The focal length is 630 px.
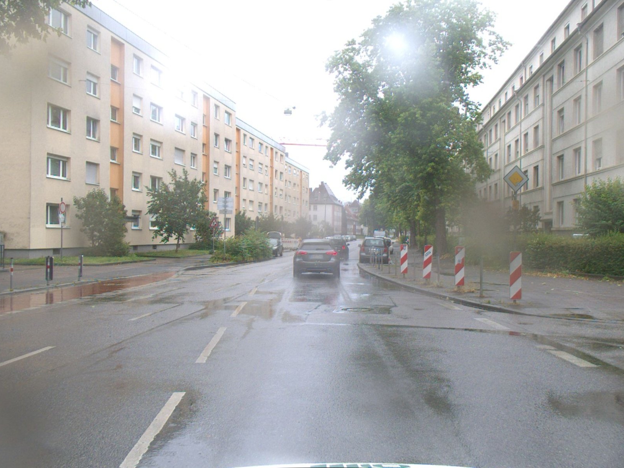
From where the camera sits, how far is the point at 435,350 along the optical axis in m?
16.6

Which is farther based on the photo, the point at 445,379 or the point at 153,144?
the point at 153,144

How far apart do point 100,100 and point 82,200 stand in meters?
6.84

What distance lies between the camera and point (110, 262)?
33.4 meters

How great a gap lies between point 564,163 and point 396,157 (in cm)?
1125

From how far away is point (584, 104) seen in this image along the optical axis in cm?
3736

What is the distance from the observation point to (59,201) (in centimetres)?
3768

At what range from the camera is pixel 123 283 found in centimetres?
3998

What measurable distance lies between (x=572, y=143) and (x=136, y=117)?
31.0m

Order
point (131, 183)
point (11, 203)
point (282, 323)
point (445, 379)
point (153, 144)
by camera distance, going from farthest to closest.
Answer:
point (153, 144), point (131, 183), point (11, 203), point (445, 379), point (282, 323)

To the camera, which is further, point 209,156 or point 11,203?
point 209,156

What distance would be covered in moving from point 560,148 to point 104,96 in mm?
31067

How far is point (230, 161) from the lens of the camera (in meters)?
70.5

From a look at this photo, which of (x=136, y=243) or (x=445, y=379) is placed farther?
(x=136, y=243)

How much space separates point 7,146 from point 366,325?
2345 cm

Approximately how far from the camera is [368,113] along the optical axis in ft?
132

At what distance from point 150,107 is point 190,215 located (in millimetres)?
9190

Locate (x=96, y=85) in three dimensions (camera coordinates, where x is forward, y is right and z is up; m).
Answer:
(42.38, -14.37, 9.48)

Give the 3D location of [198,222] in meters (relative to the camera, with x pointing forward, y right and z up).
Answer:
(49.77, -8.89, 0.87)

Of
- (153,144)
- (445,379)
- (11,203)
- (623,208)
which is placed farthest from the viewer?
(153,144)

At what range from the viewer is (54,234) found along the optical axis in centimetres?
3725

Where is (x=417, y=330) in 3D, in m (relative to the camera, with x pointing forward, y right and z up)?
(19.64, 3.30, -2.88)

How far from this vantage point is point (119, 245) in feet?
130
